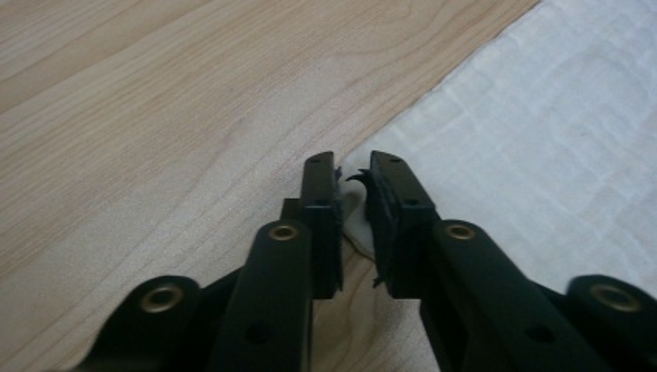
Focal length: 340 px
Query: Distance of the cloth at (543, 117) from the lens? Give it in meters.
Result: 0.124 m
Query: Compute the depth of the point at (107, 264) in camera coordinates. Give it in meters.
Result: 0.103 m
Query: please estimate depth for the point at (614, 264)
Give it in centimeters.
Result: 10.8 cm
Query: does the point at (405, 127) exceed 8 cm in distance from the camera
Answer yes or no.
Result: yes
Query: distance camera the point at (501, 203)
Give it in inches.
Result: 4.5 in
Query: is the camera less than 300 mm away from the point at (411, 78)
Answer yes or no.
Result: yes
